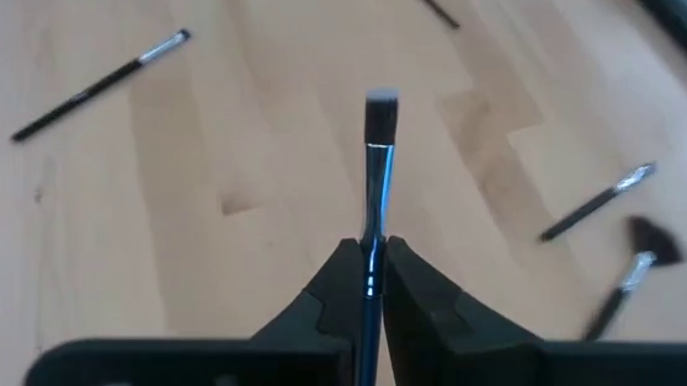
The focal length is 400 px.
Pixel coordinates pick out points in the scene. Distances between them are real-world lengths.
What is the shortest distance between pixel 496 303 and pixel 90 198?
27.6 cm

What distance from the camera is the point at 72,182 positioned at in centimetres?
26.2

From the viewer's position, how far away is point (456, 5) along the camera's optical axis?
0.392 meters

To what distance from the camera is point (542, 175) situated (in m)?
0.315

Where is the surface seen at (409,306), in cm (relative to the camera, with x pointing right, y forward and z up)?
(1.3, 7.8, -2.2)

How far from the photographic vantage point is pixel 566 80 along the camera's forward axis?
36.5cm

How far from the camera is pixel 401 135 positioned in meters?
0.314

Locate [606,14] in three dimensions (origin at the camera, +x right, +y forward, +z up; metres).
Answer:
(0.271, 0.416, 0.184)

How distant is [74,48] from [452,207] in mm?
319

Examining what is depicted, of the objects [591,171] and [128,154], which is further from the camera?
[591,171]

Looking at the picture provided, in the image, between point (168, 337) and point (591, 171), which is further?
point (591, 171)

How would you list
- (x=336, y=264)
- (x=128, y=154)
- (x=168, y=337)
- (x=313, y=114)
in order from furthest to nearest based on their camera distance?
(x=313, y=114) → (x=128, y=154) → (x=168, y=337) → (x=336, y=264)

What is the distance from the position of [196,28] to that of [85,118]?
0.118 meters

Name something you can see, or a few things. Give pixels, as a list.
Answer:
- silver-ferruled brush (377,185)

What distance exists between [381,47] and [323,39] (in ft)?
0.168

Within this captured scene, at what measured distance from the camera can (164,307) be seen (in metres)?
0.235

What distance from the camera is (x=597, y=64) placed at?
1.249 feet

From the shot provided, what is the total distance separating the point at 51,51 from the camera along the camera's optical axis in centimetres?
30.9
